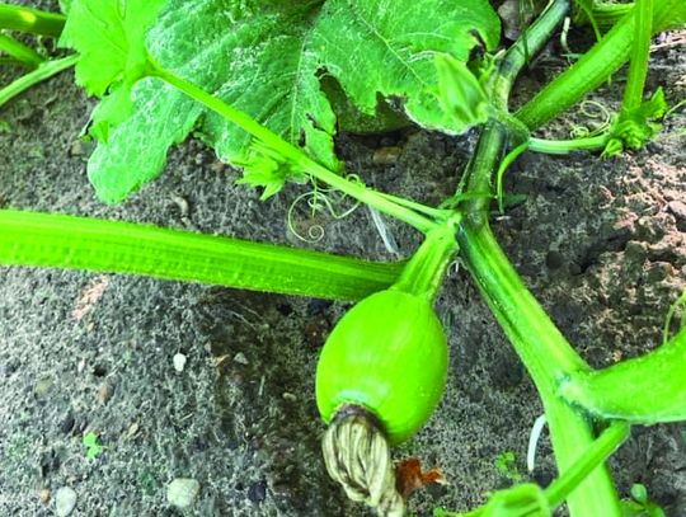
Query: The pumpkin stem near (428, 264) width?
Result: The pumpkin stem near (428, 264): about 0.8 inches.
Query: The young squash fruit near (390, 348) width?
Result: The young squash fruit near (390, 348): about 2.3 inches.
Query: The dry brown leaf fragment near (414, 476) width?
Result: The dry brown leaf fragment near (414, 476): about 0.7 inches.
